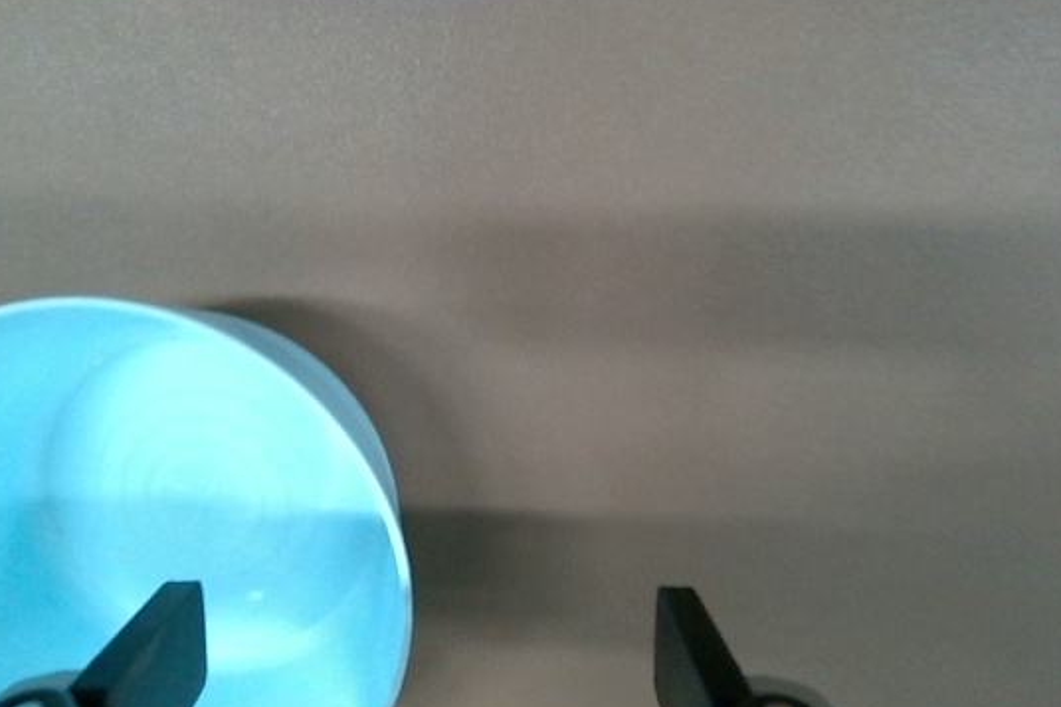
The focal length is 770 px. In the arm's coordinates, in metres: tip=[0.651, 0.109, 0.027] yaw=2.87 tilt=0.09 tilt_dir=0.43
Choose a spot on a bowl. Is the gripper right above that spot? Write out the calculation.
Bowl: at (109, 500)
Going straight down, the gripper lands at: (452, 539)
Error right in the picture ≈ -0.085 m
Error up in the picture ≈ 0.013 m
Picture right, in the arm's axes = (cos(yaw), sin(yaw)) = (cos(2.87), sin(2.87)) = (-0.963, 0.268)
Picture up, in the arm's axes = (-sin(yaw), cos(yaw)) = (-0.268, -0.963)
Move = error right × picture right + error up × picture up = -0.085 × (-0.963, 0.268) + 0.013 × (-0.268, -0.963) = (0.078, -0.035) m
Target = tip + move = (0.651, 0.109) + (0.078, -0.035) = (0.729, 0.074) m
Length of the move = √(0.078² + (-0.035)²) = 0.085 m
Lined up (within 0.02 m)? 0.085 ≥ 0.02, so no
